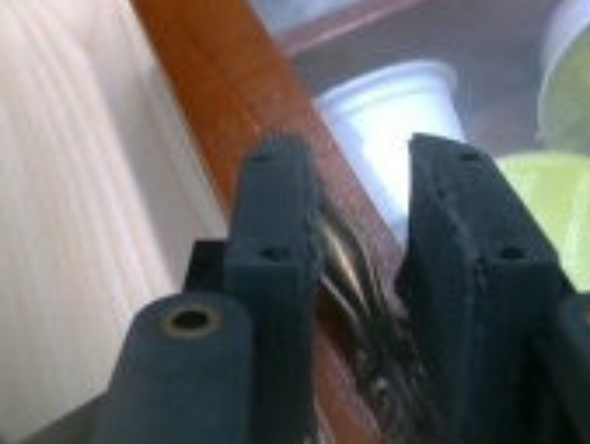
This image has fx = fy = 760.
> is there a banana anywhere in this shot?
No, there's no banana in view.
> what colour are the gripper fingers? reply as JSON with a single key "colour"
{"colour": "black"}
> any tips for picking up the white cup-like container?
Grip it lightly by the sides, since it looks thin-walled and could dent if squeezed hard.
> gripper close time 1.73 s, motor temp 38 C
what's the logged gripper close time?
The gripper close time is 1.73 s.
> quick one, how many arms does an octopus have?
An octopus has eight arms.
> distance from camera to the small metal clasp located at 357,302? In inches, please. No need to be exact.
4 in
